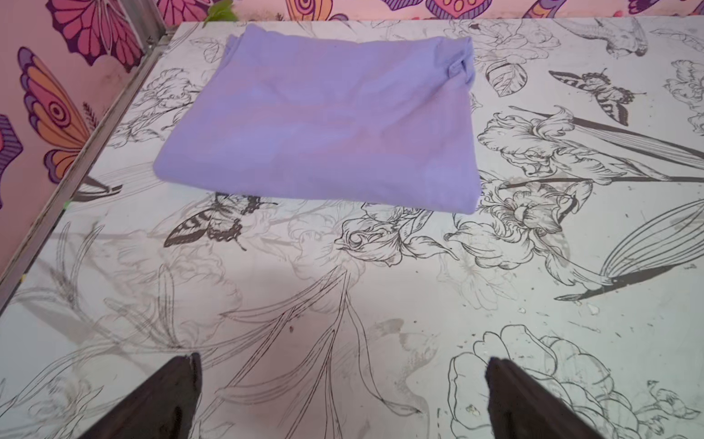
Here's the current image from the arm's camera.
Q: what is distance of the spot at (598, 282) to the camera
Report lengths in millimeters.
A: About 228 mm
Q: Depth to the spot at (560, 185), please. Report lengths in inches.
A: About 10.7 in
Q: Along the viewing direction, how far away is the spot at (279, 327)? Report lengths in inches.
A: About 8.3 in
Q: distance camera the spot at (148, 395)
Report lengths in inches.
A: About 3.0 in
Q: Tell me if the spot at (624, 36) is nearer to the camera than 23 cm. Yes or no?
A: No
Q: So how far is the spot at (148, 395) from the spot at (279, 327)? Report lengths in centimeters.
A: About 13.9 cm
